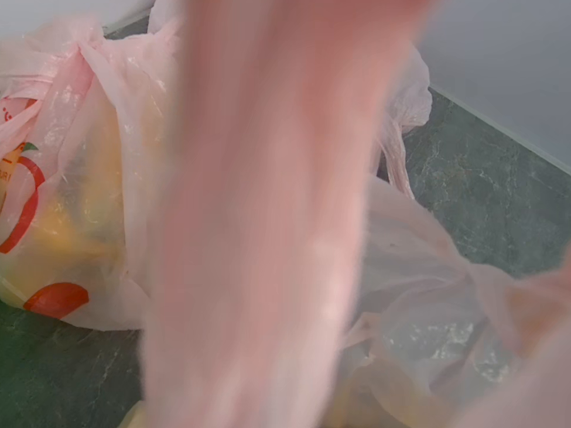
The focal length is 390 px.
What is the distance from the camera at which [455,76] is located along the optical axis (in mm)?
619

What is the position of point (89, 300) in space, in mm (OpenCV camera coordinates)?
(-148, 62, 282)

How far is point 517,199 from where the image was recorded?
0.517 meters

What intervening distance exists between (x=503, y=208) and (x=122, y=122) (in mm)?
428

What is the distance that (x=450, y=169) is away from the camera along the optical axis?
51.6 centimetres

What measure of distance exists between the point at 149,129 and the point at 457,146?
0.406 meters

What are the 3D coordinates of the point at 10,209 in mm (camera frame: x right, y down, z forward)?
(-194, -1, 245)

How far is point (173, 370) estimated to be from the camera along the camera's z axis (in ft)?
0.368

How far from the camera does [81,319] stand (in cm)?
28.6

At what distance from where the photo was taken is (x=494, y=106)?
0.599 metres

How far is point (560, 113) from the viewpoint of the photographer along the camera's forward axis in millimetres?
577

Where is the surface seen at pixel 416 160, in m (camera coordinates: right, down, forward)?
(0.146, -0.063, 0.513)

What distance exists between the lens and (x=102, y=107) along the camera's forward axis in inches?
10.18

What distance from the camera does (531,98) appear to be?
584 millimetres

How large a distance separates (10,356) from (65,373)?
4.8cm

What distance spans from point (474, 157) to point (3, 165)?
1.675ft

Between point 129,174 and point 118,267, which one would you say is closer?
point 129,174

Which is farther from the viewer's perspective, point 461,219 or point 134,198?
point 461,219

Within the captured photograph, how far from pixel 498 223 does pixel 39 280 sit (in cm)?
45.7

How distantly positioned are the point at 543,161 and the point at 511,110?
8.0cm

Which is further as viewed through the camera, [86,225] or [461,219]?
[461,219]
